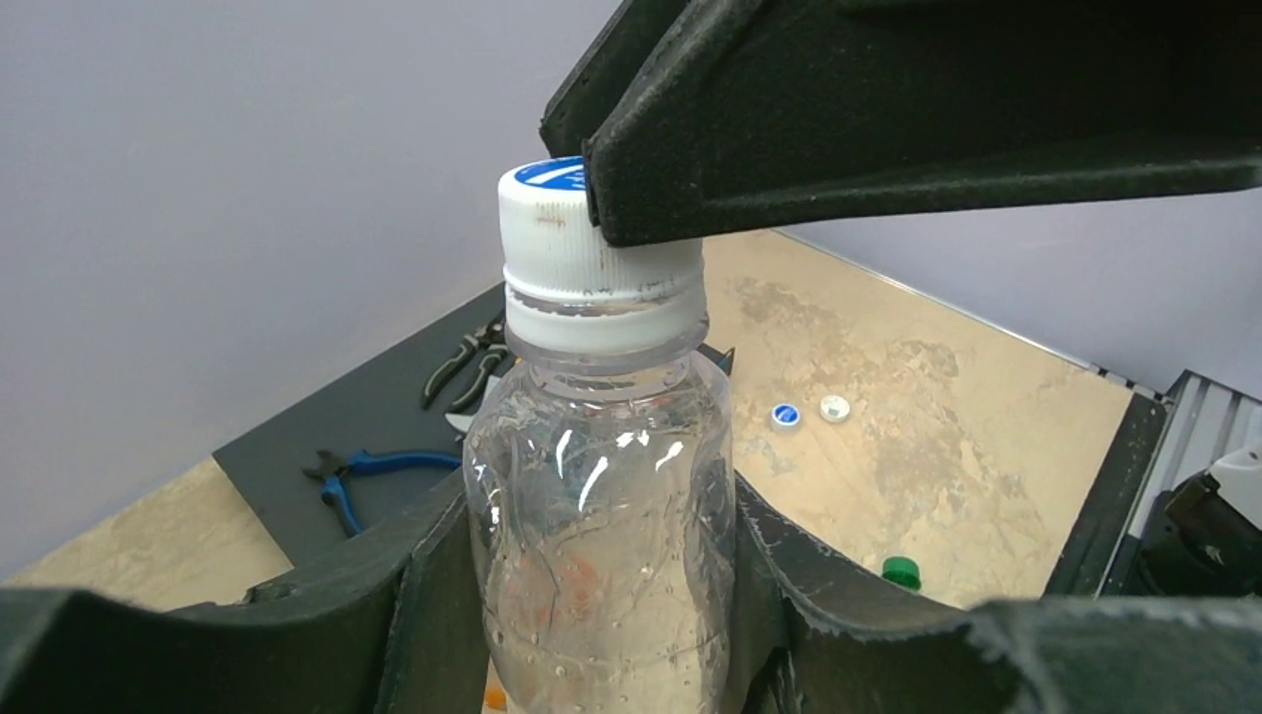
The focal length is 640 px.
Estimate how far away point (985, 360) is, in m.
0.758
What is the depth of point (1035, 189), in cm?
7.9
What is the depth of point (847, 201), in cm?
8.1
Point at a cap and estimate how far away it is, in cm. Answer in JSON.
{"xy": [601, 301], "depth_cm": 8.8}
